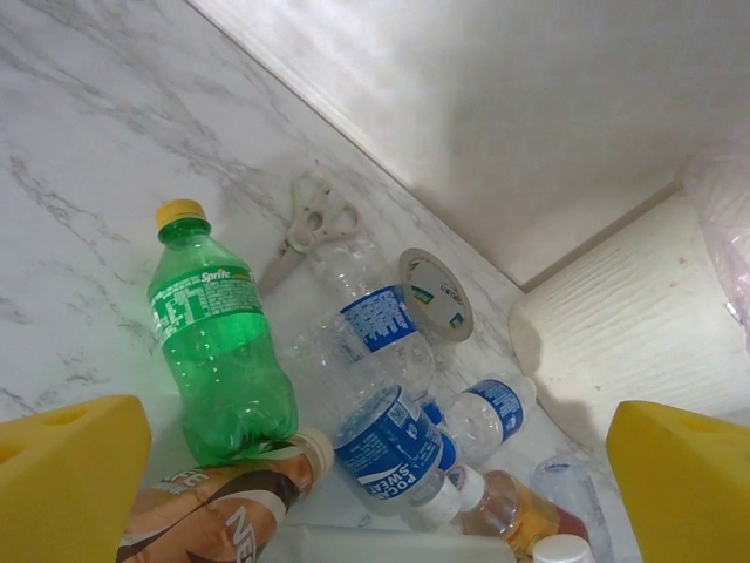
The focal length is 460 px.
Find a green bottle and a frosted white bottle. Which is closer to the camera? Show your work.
Green bottle: pixel (212, 323), depth ≈ 24.2 cm
Frosted white bottle: pixel (490, 411), depth ≈ 37.7 cm
Comparison: 24.2 < 37.7
Answer: green bottle
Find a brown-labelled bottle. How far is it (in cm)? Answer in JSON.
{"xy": [217, 513], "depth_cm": 19.2}
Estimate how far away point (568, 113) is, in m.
0.54
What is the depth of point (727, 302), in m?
0.42
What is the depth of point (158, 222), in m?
0.28
